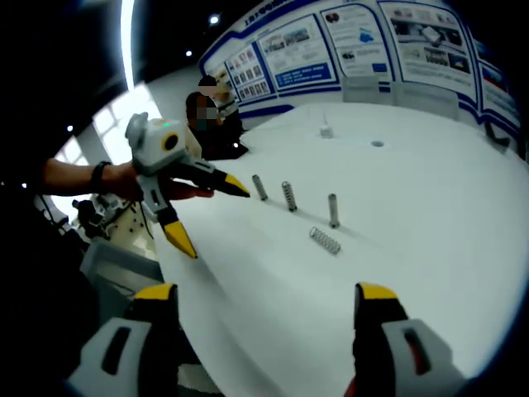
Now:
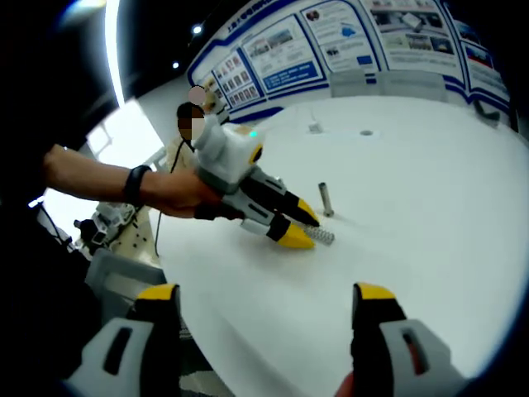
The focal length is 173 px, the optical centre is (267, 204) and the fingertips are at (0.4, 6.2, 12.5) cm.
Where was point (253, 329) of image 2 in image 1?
[250, 333]
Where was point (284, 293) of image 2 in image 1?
[285, 297]
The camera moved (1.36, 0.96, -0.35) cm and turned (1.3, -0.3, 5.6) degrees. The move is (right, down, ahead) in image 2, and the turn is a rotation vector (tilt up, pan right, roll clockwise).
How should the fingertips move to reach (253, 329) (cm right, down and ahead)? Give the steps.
Same point in image 1: (250, 333)
Lens distortion: too large to triangulate
Depth: about 16.6 cm
Right of the camera: about -1.7 cm
Down from the camera: about 14.7 cm
Offset = (right, down, depth) - fingertips = (-1.7, 14.7, 16.6) - (0.4, 6.2, 12.5) = (-2.1, 8.5, 4.1) cm
Between the fingers? no
